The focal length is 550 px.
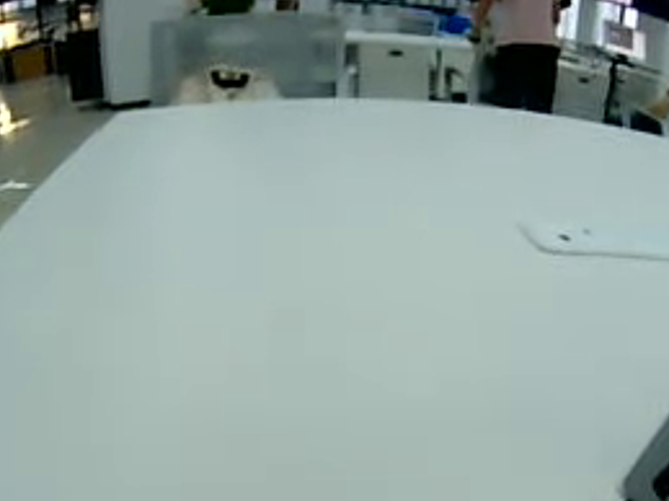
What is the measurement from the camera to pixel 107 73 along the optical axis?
200.09 inches

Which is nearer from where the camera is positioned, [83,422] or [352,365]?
[83,422]

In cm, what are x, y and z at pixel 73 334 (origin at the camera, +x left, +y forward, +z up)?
(14.9, 28.5, -4.1)

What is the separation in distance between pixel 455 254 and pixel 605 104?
11.606 ft

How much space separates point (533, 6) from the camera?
2.731m

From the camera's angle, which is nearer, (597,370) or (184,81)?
(597,370)

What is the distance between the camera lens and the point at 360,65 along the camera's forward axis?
312.3 centimetres

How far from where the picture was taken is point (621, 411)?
0.239 meters

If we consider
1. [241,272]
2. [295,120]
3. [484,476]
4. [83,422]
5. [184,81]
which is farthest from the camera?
[184,81]

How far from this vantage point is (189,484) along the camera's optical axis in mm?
195

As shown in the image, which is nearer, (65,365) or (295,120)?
(65,365)

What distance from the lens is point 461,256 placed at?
381mm

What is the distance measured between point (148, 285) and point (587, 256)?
322 millimetres

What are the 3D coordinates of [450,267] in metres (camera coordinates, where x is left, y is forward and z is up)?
(-0.078, 0.365, -0.010)

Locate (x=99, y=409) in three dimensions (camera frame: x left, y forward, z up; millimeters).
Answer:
(111, 231, -69)

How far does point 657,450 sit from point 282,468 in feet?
0.463

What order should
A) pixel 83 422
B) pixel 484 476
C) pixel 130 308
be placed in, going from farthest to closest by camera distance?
pixel 130 308 → pixel 83 422 → pixel 484 476

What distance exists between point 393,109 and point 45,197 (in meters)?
0.541

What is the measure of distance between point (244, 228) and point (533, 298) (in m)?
0.213

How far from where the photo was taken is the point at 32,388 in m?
0.242

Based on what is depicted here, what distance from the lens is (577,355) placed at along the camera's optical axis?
0.921 feet

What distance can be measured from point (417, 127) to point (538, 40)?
2523 mm

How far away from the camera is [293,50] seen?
59.92 inches
